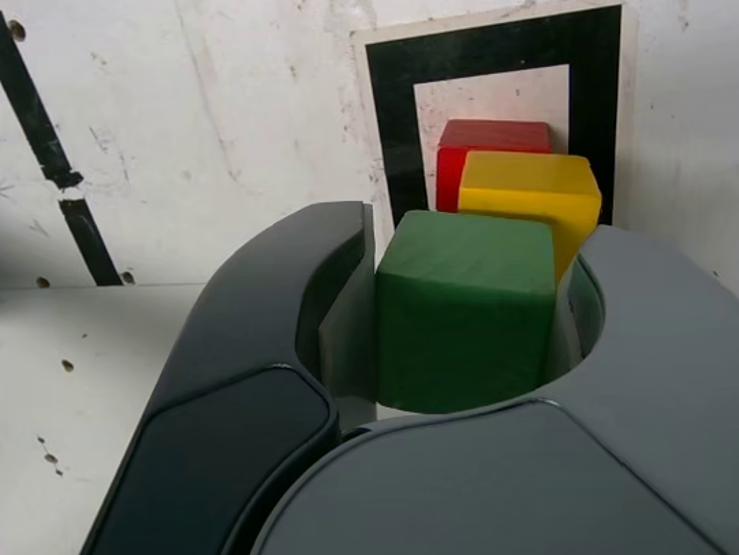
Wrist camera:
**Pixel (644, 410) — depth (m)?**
0.064 m

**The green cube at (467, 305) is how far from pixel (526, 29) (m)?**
0.138 m

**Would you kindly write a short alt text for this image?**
Gray robot gripper around a green block, with yellow and red blocks behind it on a white surface.

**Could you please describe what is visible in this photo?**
A gray gripper reaches in from the bottom of the view, with a green block between its two fingers. Yellow and red blocks sit just beyond it, near a black square outline on a scuffed white surface. A broken black line and a few small dark holes or marks can be seen on the left.

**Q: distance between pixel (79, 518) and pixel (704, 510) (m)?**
0.533 m

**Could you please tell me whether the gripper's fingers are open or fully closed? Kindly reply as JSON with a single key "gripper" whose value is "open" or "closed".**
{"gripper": "open"}

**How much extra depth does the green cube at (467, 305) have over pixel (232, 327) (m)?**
0.027 m

